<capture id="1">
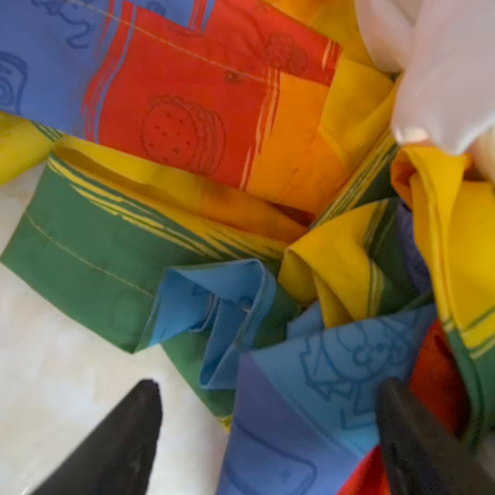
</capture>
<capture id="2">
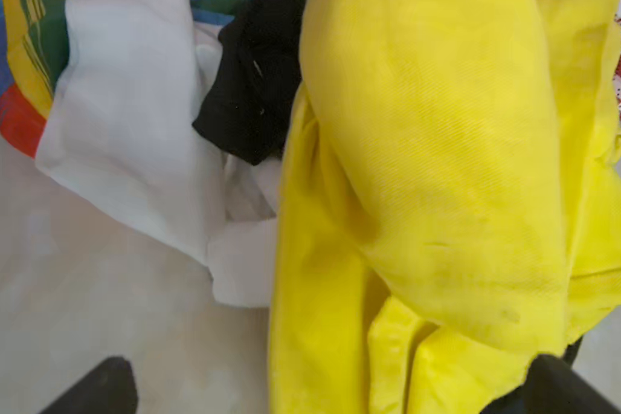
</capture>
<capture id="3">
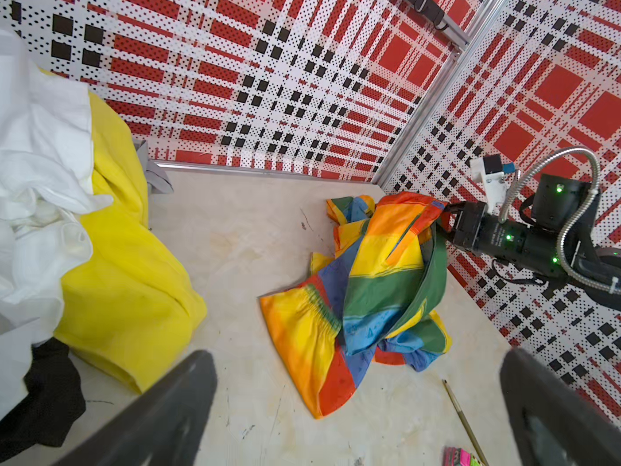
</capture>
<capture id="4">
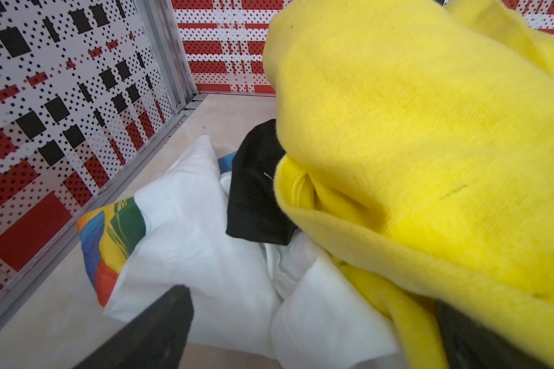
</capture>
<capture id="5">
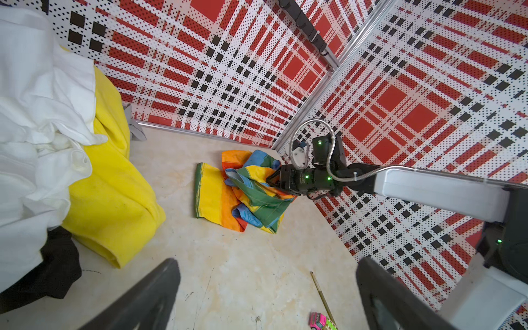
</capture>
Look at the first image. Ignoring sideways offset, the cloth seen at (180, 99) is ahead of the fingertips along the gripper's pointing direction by 6.4 cm.
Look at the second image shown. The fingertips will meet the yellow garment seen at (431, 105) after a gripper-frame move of 4.6 cm right, 2.8 cm up and 9.4 cm forward.
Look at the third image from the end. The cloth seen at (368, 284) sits 32.1 cm from the gripper's fingertips.
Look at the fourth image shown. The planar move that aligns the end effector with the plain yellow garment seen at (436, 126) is 4.9 cm right and 5.3 cm up.
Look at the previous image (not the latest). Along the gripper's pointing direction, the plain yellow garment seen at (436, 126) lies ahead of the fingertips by 2.9 cm.
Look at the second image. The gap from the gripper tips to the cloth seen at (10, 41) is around 22.4 cm.
